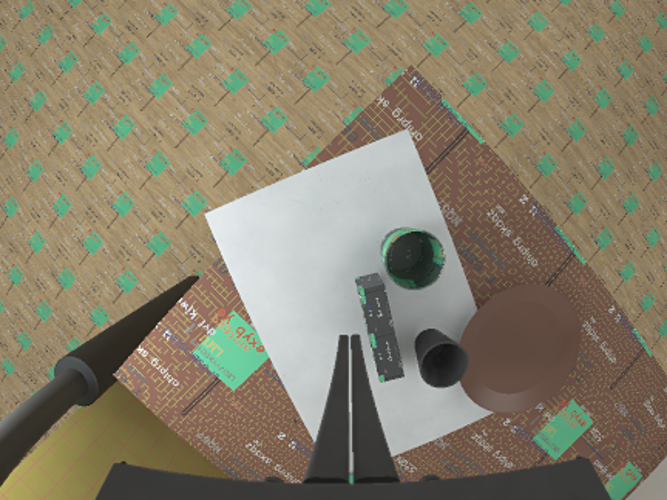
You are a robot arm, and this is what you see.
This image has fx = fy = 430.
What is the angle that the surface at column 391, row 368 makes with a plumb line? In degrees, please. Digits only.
90

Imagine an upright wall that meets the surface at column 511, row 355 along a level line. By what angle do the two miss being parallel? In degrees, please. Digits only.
90

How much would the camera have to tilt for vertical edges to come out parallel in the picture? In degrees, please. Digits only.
82

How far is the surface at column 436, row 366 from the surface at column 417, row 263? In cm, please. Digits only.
15.0

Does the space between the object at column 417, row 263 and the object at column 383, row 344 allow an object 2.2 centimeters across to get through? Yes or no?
no

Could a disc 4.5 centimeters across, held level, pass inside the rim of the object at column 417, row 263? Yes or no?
yes

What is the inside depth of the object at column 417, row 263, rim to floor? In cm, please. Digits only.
9.4

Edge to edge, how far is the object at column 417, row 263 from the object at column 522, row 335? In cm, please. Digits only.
10.9

